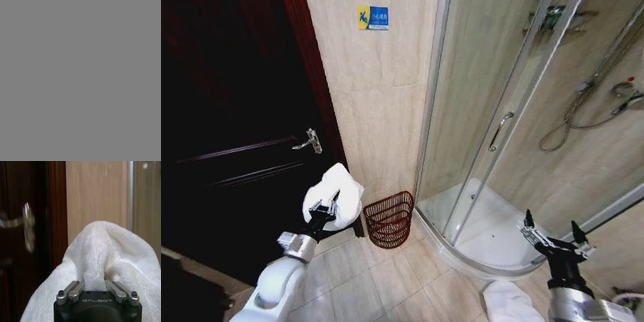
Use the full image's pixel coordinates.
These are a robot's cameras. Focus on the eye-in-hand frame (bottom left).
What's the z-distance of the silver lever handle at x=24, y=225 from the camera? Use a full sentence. The distance between the camera and the silver lever handle at x=24, y=225 comes out to 48.8 centimeters.
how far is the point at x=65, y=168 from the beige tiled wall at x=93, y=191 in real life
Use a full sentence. The estimated distance from the point at x=65, y=168 to the beige tiled wall at x=93, y=191 is 18.2 centimeters.
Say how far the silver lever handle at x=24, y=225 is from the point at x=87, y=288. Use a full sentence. In the real scene, the silver lever handle at x=24, y=225 and the point at x=87, y=288 are separated by 42.8 centimeters, point to point.
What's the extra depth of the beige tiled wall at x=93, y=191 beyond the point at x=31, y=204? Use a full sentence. The beige tiled wall at x=93, y=191 sits deeper in the scene than the point at x=31, y=204, by 7.9 centimeters.
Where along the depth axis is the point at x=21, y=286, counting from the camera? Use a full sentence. Relative to the camera, the point at x=21, y=286 sits at a depth of 49.6 centimeters.
